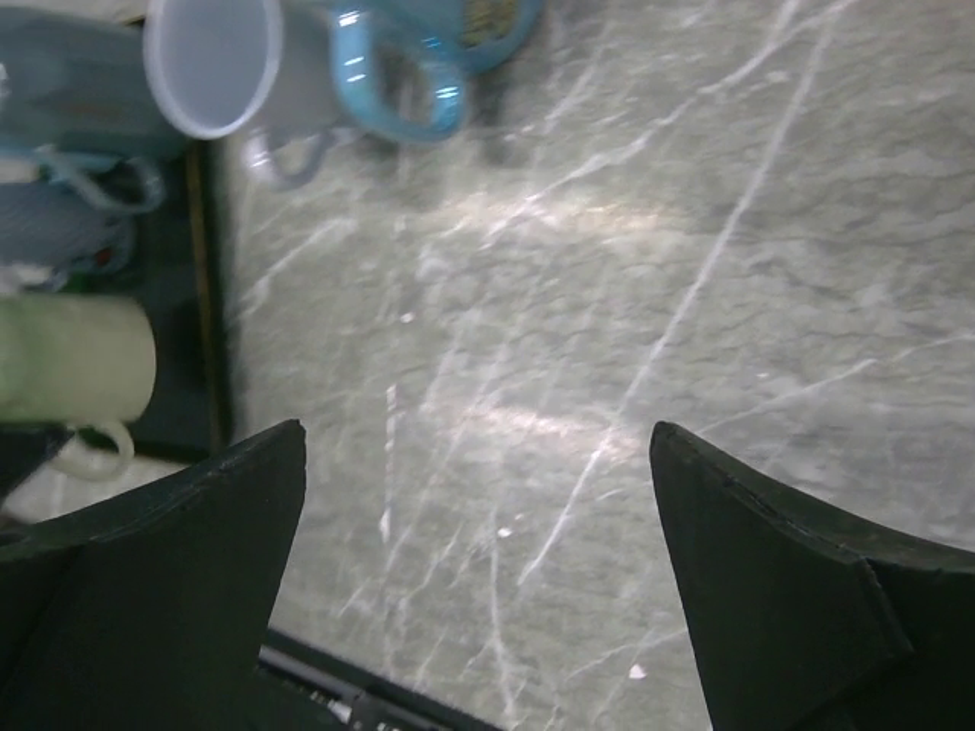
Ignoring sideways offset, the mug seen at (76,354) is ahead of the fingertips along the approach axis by 155 millimeters.
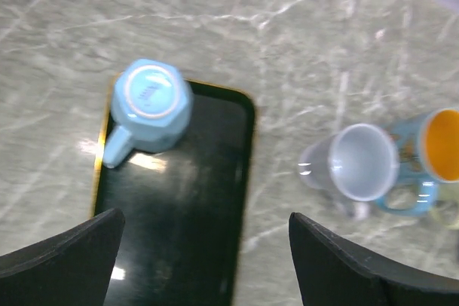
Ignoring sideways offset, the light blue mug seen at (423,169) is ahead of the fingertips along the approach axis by 140 millimeters.
